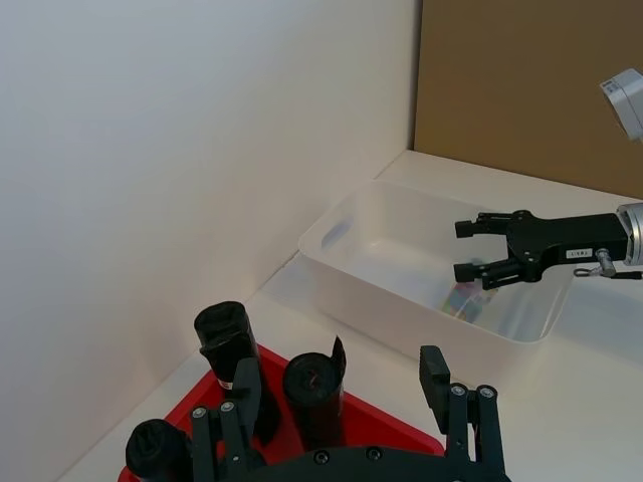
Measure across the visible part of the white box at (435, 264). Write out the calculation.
Real size ~ 22.1 cm
Endpoints: (394, 348), (466, 204)
Size in the image = sqrt((466 - 394)**2 + (348 - 204)**2) = 161 px
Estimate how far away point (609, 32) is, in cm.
61.4
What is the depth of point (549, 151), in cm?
74.7
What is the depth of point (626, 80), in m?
0.302
